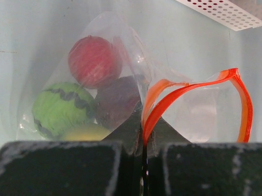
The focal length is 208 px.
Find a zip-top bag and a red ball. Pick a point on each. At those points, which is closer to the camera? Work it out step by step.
Zip-top bag: pixel (111, 25), depth ~ 37.4 cm
Red ball: pixel (93, 61), depth ~ 27.9 cm
Compare the depths: 27.9 < 37.4
Closer to the camera: red ball
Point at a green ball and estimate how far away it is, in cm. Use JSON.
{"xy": [61, 109], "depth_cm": 25.3}
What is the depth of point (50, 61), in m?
0.320
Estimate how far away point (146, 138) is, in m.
0.086
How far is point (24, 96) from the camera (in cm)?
30.0
